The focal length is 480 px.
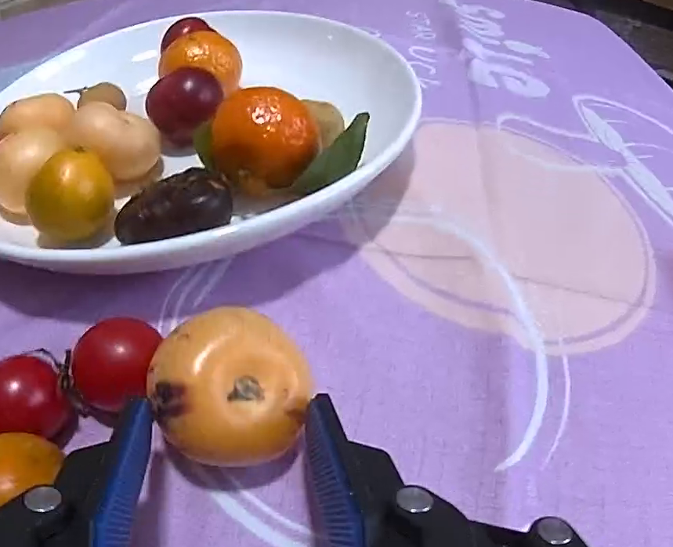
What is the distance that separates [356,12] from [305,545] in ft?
1.487

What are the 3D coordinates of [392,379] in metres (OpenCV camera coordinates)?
(0.020, 0.035, 0.159)

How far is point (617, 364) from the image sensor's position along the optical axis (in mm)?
166

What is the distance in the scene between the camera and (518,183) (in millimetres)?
238

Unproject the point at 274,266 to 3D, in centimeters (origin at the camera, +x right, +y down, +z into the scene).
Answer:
(-2.5, -0.3, 19.2)

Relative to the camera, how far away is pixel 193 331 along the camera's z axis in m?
0.115

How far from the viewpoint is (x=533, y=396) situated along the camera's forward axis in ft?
0.513

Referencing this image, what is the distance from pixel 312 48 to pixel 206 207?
0.184 m

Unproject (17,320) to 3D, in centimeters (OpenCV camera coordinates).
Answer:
(-13.0, 1.9, 16.6)

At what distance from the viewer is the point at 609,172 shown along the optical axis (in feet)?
0.835

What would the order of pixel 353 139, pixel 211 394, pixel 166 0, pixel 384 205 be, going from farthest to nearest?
pixel 166 0
pixel 384 205
pixel 353 139
pixel 211 394

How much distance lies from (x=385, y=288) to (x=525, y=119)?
0.596 feet

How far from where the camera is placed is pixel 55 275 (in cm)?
18.4

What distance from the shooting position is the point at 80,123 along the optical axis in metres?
0.189

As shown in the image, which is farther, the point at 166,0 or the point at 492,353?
the point at 166,0

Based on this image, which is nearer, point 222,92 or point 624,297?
point 624,297

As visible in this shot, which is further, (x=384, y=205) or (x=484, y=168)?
(x=484, y=168)

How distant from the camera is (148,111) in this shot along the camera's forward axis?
221mm

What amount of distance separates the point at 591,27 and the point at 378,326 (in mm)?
542

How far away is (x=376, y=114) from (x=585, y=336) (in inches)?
5.70

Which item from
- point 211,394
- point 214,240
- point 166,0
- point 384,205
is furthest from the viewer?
point 166,0

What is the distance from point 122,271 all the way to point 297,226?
0.212 ft

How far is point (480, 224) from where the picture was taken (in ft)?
0.702
